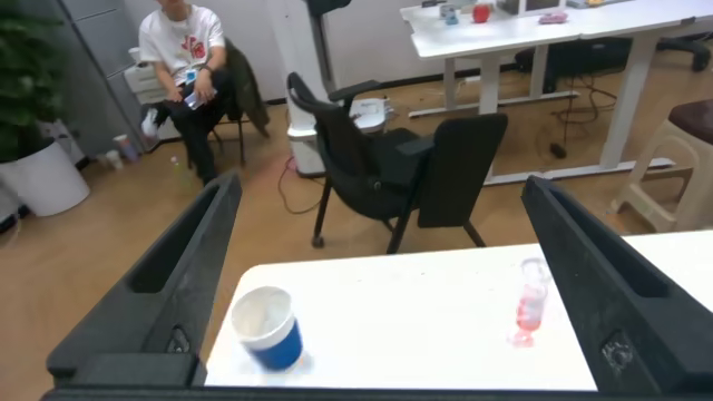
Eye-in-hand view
the blue-and-white paper cup at pixel (265, 326) longest visible dimension = 4 inches
